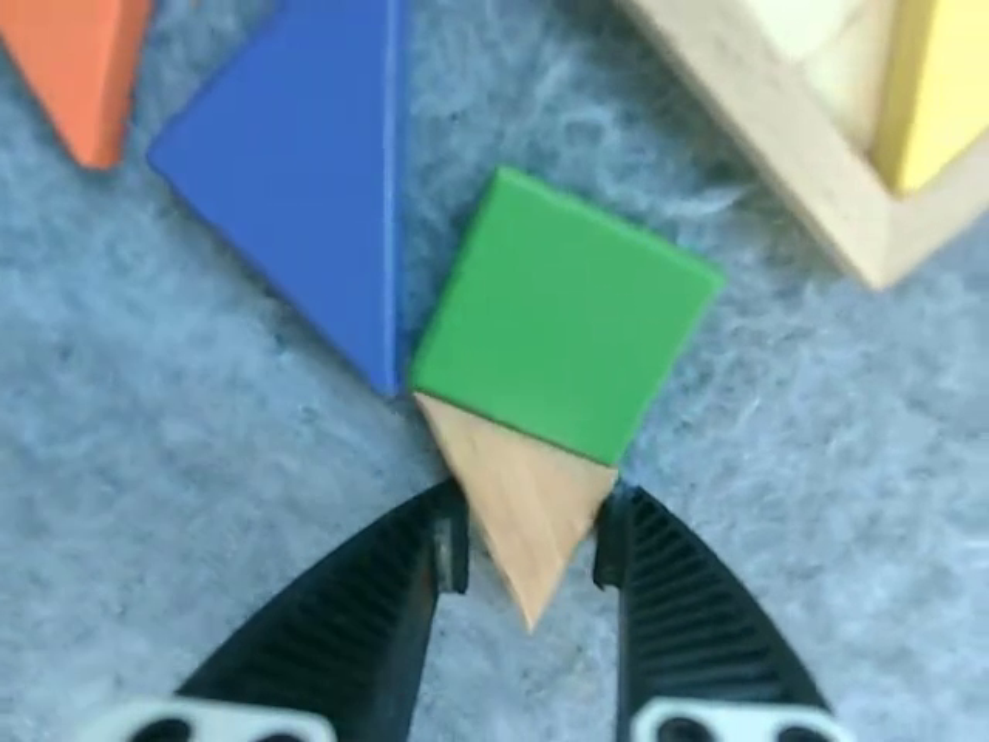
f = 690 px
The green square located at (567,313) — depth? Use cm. 10 centimeters
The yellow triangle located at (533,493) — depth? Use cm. 11 centimeters
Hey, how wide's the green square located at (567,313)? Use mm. 34 millimeters
